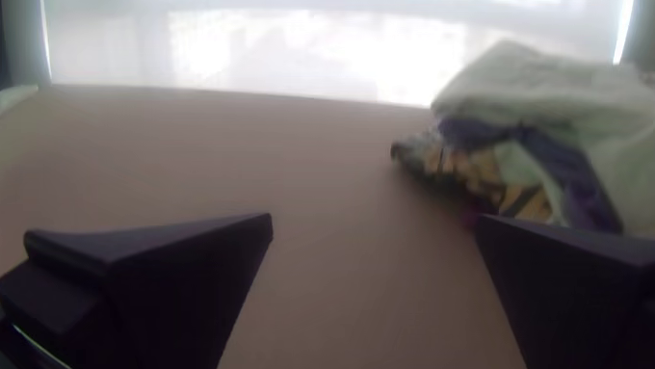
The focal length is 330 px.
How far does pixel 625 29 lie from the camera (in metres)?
0.482

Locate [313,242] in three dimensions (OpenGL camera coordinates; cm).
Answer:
(-1.3, -5.2, -29.7)

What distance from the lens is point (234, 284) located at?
0.287ft

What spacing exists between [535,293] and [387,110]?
0.420m

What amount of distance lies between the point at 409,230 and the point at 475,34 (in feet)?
1.791

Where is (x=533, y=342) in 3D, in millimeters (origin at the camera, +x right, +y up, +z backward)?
(51, -44, -67)

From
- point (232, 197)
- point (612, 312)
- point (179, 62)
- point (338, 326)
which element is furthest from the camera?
point (179, 62)

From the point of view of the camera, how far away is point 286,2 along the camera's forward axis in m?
0.670

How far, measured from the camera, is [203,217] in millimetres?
302

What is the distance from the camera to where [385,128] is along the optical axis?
431 mm

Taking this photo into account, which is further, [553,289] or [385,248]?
[385,248]

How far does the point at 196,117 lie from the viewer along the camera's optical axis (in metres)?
0.413

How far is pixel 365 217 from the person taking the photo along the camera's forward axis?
0.322 meters

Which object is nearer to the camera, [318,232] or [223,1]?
[318,232]

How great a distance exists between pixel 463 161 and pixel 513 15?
1.697ft

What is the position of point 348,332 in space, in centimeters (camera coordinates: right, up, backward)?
(1.2, -11.5, -23.7)

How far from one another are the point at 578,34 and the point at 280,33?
0.718m

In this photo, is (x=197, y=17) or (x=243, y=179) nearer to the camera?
(x=243, y=179)

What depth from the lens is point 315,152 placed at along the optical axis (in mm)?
384

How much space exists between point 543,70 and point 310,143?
0.275 metres

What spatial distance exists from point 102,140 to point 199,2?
0.520 metres

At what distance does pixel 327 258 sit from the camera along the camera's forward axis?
0.285 m

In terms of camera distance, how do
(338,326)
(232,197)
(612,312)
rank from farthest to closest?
(232,197), (338,326), (612,312)
